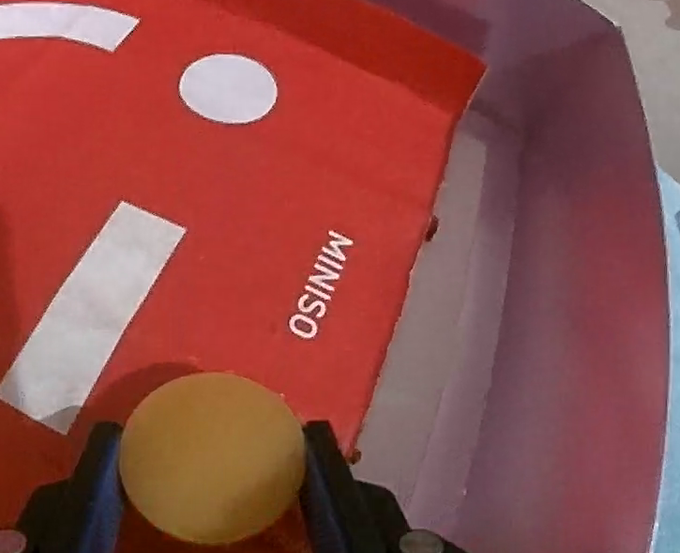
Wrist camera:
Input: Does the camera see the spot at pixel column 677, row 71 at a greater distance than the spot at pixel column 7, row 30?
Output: Yep
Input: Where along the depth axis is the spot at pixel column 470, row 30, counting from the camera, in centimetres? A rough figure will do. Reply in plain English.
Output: Roughly 19 cm from the viewpoint.
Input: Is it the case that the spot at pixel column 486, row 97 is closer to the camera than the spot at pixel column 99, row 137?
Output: Nope
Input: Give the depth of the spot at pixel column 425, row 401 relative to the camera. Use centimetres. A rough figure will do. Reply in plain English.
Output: 16 cm from the camera.
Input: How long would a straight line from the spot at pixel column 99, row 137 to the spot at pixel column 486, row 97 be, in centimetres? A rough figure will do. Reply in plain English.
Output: Best guess: 14 cm.
